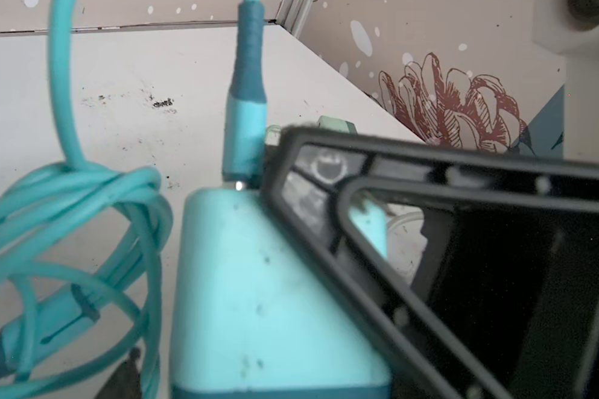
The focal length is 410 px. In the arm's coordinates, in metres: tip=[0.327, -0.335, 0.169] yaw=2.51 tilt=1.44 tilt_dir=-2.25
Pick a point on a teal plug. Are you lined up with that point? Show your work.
Teal plug: pixel (269, 322)
Spot straight below the gripper: (250, 373)
Offset right in the image ~ -0.006 m, ignoring height (the point only appears right of the landing spot because of the viewpoint)
Offset up in the image ~ -0.008 m, ignoring height (the point only appears above the landing spot because of the viewpoint)
Image right, in the arm's axes = (cos(yaw), sin(yaw)) = (cos(2.51), sin(2.51)) = (-0.807, 0.590)
Image up, in the arm's axes = (-sin(yaw), cos(yaw)) = (-0.590, -0.807)
Move = offset right * image right + offset up * image up = -0.006 * (-0.807, 0.590) + (-0.008) * (-0.590, -0.807) = (0.010, 0.003) m
Target = tip + move = (0.327, -0.335) + (0.010, 0.003) = (0.337, -0.332) m
Distance to move = sqrt(0.010**2 + 0.003**2) = 0.010 m
Lined up (within 0.02 m)? 0.010 < 0.02, so yes
